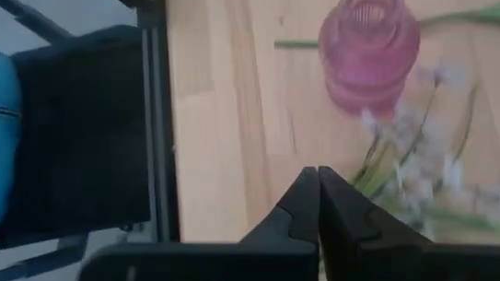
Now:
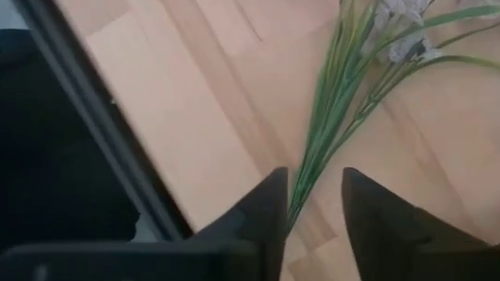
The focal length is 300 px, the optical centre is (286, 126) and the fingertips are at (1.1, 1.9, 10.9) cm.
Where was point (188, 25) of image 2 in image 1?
[247, 118]
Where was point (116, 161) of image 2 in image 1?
[154, 198]
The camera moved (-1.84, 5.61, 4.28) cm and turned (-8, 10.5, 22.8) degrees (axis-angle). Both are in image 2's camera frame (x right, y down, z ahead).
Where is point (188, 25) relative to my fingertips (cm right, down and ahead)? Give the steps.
In image 1: (247, 118)
Lens distortion: small
With the camera's turn undone = (247, 118) rotated by (8, -10.5, -22.8) degrees = (181, 103)
Parallax in y = 103 - 25 = 78 px
Pixels from centre = 103 - 126 = -23 px
Depth = (focal length × move down - pixels from centre × move ahead) / parallax = (300 × 5.61 - (-23) × 4.28) / 78 = (1683 - (-98.44)) / 78 = 1781.44 / 78 = 22.8 cm
Right of the camera = (x - centre x) × depth / focal length = (188 - 286) × 22.8 / 300 = -7.4 cm
Down from the camera = (y - centre y) × depth / focal length = (25 - 126) × 22.8 / 300 = -7.7 cm
Offset = (right, down, depth) - fingertips = (-7.4, -7.7, 22.8) - (1.1, 1.9, 10.9) = (-8.5, -9.6, 11.9) cm
Would the fingertips close on that exact spot? no
